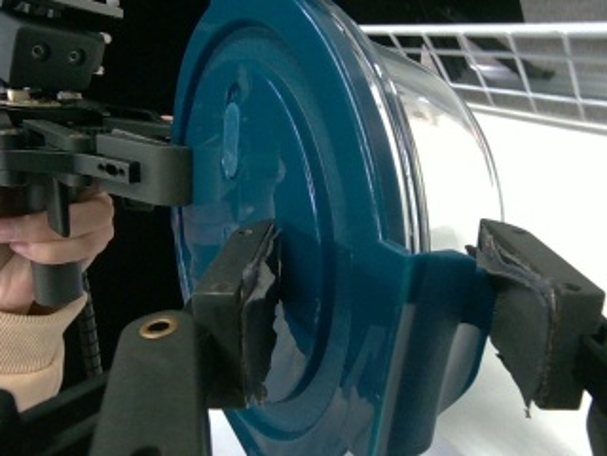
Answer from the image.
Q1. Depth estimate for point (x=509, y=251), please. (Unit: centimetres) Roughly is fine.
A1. 8

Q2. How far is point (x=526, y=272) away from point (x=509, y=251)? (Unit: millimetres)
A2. 8

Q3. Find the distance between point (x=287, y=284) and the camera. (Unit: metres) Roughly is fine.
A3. 0.10

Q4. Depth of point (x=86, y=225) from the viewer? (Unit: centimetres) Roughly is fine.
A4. 23

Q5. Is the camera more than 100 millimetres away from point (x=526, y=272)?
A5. No.

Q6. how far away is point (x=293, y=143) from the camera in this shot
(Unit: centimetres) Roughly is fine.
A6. 9

